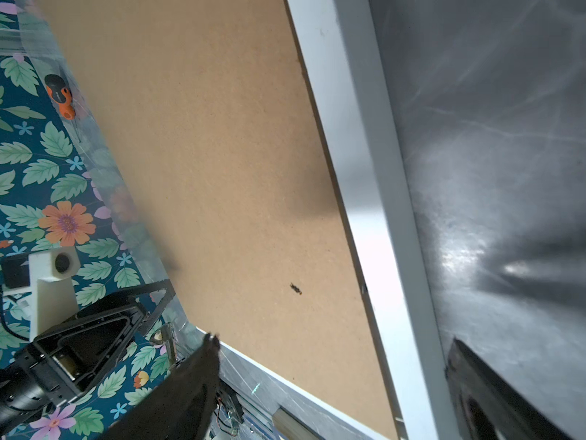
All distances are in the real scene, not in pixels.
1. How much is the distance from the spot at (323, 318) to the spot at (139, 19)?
Around 0.207 m
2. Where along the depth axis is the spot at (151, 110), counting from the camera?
Around 0.205 m
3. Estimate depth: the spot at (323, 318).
Around 0.151 m
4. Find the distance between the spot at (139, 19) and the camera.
Around 0.166 m
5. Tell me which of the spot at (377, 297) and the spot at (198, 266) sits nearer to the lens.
The spot at (377, 297)
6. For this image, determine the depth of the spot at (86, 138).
Around 0.529 m
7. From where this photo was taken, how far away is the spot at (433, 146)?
Around 0.090 m
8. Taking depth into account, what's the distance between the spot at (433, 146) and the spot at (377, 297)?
Around 0.066 m
